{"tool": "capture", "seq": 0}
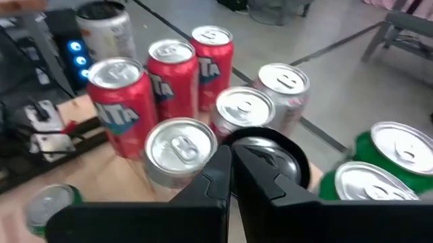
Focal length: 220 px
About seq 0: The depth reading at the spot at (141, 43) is 2.4 metres.
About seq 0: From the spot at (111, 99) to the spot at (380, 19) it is 4.1 metres.
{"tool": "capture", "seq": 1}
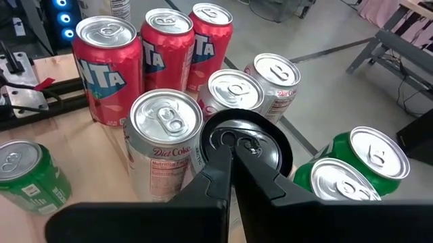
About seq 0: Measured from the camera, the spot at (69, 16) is 1.6 metres away.
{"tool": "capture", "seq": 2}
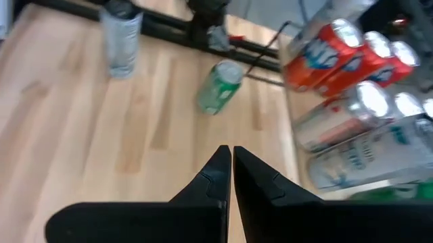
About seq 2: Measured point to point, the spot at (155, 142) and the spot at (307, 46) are 0.3 metres apart.
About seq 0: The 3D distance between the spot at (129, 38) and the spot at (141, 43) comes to 2.3 metres.
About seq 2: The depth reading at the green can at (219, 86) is 0.4 metres.
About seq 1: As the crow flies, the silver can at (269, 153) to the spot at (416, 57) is 2.8 metres.
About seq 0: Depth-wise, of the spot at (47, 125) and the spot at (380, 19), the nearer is the spot at (47, 125).
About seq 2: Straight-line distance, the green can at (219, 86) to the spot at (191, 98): 0.1 metres.
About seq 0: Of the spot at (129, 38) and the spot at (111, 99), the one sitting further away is the spot at (129, 38).
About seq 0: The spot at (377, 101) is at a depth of 1.9 metres.
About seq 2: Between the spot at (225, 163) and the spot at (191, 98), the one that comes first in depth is the spot at (225, 163).
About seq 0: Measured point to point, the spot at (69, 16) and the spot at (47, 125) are 1.5 metres apart.
